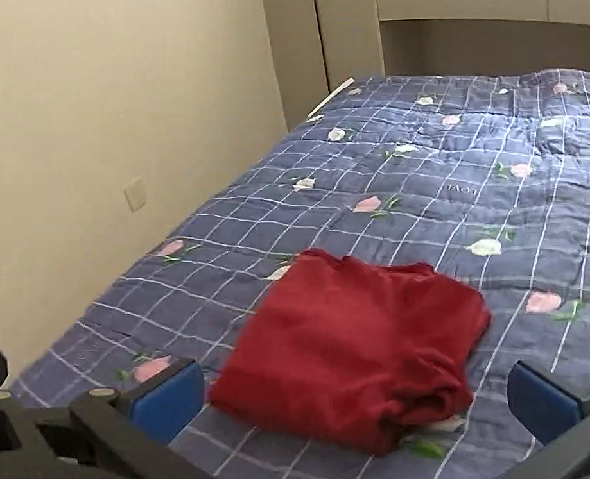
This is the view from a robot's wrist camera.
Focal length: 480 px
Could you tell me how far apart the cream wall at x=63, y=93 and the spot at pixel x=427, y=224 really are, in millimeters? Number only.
1214
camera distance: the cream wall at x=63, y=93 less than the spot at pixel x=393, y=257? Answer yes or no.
no
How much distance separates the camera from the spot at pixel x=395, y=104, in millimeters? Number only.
1230
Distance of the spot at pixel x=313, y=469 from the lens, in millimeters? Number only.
428
